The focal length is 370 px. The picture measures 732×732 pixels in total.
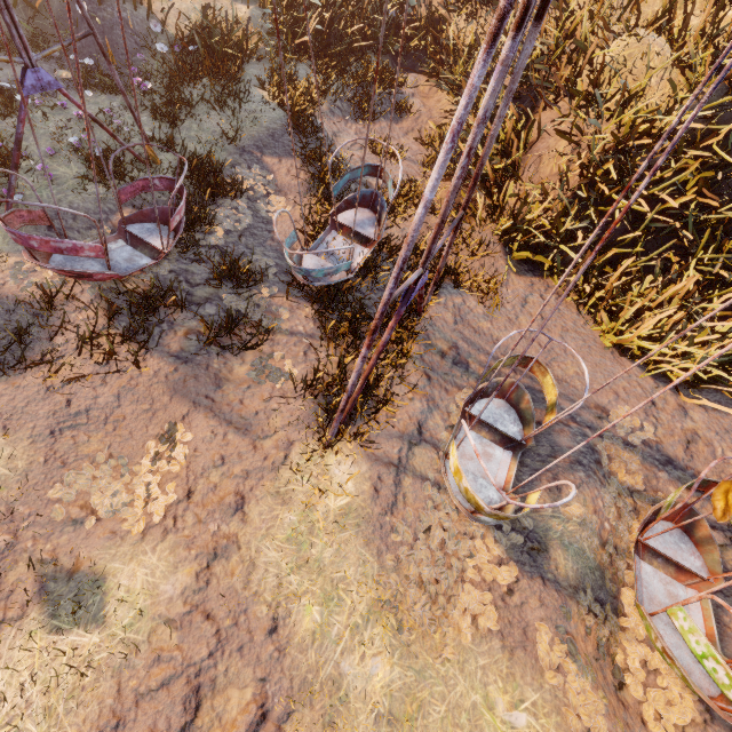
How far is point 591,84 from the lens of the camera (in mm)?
7773

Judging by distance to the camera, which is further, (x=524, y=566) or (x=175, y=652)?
(x=524, y=566)

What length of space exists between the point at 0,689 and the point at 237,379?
11.3ft

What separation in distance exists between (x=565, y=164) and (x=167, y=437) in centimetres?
889

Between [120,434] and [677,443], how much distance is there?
8135 millimetres

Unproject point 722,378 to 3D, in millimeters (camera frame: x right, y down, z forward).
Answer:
(6639, 224, 6820)

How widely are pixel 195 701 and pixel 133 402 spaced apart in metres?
3.31

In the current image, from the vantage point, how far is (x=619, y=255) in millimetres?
7871

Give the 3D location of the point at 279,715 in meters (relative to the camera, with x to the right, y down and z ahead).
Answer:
(-0.73, 2.96, 3.10)

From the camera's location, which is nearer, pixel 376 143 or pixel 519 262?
pixel 519 262

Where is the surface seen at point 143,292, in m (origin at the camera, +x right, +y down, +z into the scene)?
(-3.16, -1.05, 5.19)

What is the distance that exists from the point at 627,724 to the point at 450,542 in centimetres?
241

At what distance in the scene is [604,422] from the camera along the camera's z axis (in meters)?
5.77

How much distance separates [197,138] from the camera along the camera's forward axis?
8.09 metres

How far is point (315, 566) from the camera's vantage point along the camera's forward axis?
3.78 m

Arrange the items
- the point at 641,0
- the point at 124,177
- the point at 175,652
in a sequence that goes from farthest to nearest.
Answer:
the point at 641,0 > the point at 124,177 > the point at 175,652

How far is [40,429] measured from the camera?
13.7ft

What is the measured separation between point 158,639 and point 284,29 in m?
14.6

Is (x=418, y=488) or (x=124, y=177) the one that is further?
(x=124, y=177)

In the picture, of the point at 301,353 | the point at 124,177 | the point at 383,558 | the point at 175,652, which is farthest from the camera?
the point at 124,177

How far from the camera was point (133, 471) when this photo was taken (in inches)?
173

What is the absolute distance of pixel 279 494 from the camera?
415cm

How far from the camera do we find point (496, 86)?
257 centimetres
